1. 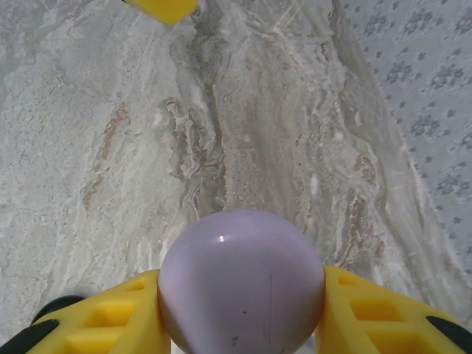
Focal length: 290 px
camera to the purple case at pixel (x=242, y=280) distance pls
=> 0.08 m
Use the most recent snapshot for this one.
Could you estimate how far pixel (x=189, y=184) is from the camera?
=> 0.32 m
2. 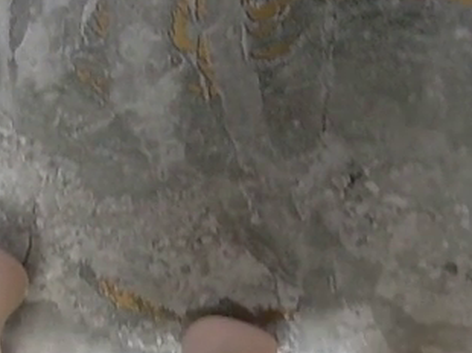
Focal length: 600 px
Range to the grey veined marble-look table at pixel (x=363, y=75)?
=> 0.09 m
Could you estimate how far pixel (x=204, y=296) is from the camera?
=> 0.11 m
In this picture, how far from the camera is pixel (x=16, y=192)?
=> 0.11 m
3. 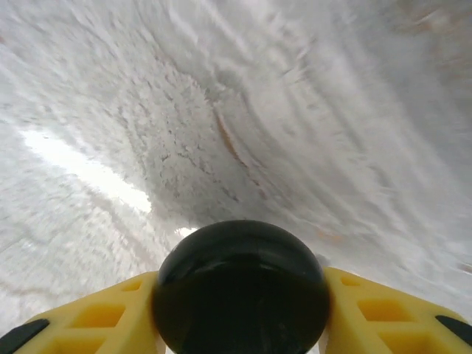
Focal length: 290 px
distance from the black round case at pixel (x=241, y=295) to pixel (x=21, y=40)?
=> 0.11 m
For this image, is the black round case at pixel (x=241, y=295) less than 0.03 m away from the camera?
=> No
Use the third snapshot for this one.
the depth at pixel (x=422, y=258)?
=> 0.13 m
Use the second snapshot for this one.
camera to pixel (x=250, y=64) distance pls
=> 0.10 m
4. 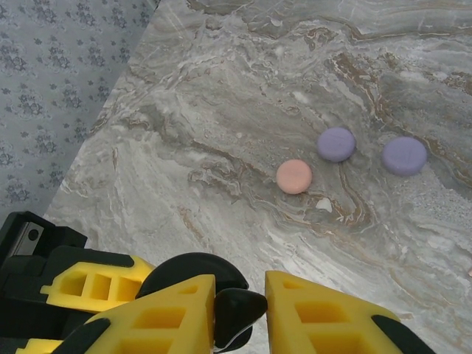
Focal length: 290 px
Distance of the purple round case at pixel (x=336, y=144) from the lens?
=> 0.39 m
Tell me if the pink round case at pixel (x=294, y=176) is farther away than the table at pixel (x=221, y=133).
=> No
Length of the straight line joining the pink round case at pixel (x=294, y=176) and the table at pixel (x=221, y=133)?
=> 0.16 m
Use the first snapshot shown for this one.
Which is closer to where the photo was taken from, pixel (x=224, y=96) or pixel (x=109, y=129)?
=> Pixel (x=109, y=129)
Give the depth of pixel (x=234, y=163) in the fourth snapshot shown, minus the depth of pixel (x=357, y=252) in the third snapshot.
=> 0.33 m
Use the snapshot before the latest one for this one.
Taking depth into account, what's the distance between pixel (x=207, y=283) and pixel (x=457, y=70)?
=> 0.12 m
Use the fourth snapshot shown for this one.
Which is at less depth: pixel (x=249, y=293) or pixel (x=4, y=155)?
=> Pixel (x=249, y=293)
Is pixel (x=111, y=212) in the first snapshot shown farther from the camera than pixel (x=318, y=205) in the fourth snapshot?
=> No
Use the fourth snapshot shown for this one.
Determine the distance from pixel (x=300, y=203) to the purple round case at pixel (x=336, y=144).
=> 0.09 m
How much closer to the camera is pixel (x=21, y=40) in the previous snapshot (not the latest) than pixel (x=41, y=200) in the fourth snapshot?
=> 0.55 m
